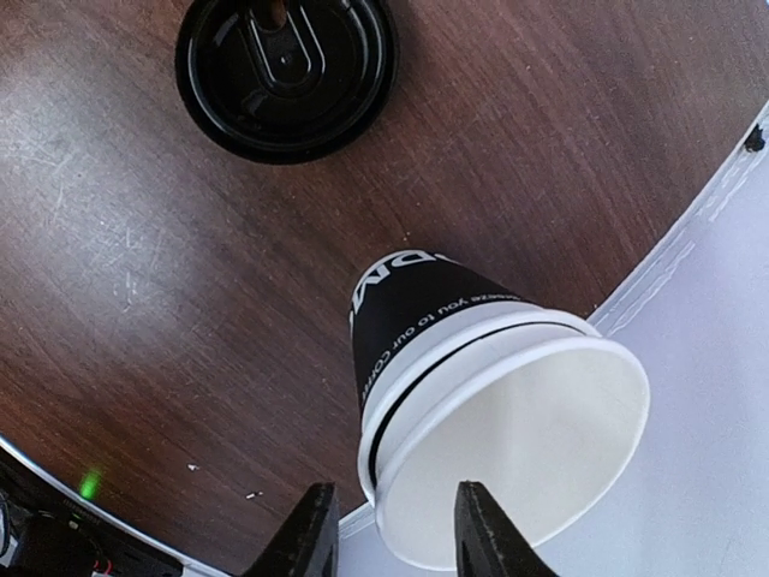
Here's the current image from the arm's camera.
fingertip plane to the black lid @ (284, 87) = 11.3 cm
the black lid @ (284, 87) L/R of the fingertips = left
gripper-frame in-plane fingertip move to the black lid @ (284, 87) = left: 4.7 cm, up: 10.2 cm
